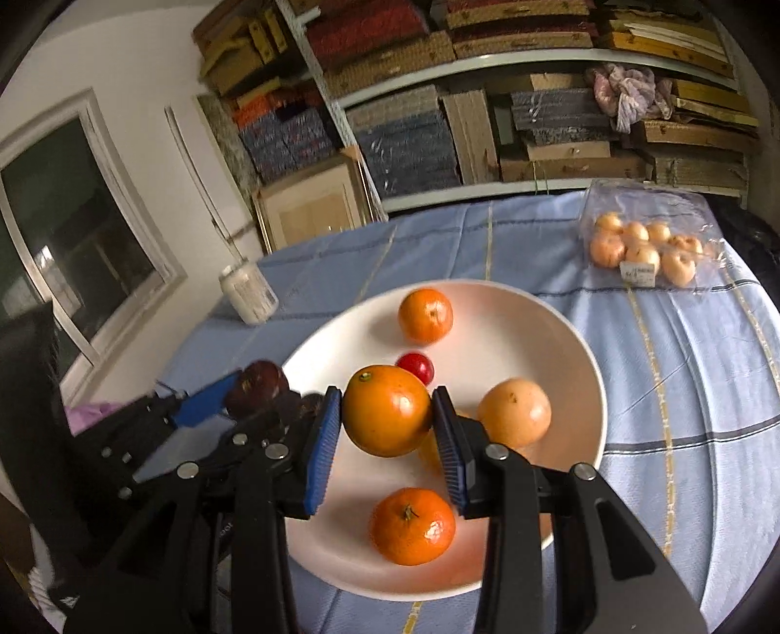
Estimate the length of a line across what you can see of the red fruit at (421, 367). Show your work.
Actual size ~ 2.8 cm
Edges: (402, 355), (433, 375)
Apparent size = sqrt((433 - 402)**2 + (375 - 355)**2) = 37 px
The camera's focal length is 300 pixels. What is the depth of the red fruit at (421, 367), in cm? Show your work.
Distance from the camera = focal length * actual size / apparent size = 300 * 2.8 / 37 = 22.7 cm
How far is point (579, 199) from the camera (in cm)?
36.2
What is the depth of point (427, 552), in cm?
11.4
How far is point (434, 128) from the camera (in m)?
0.996
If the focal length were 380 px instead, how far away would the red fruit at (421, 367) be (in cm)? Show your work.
Distance from the camera = focal length * actual size / apparent size = 380 * 2.8 / 37 = 28.8 cm
